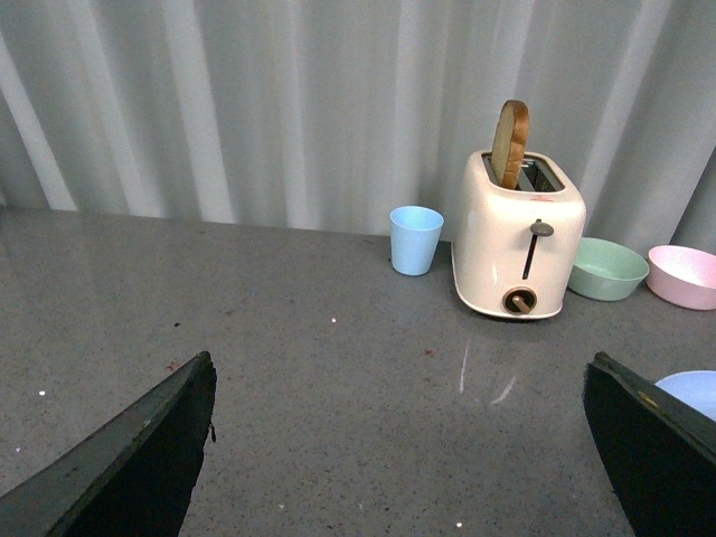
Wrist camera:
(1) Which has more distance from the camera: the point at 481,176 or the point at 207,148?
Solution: the point at 207,148
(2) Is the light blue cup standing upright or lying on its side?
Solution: Standing upright
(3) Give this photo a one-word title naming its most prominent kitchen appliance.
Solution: Toaster
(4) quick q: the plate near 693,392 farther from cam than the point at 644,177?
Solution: no
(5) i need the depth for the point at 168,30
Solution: 0.618 meters
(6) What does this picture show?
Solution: A robot gripper's two dark fingers frame a speckled grey surface holding a cream toaster with bread in it, a light blue cup, green and pink bowls and a pale blue dish, in front of a grey curtain.
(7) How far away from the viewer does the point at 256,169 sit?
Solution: 0.747 meters
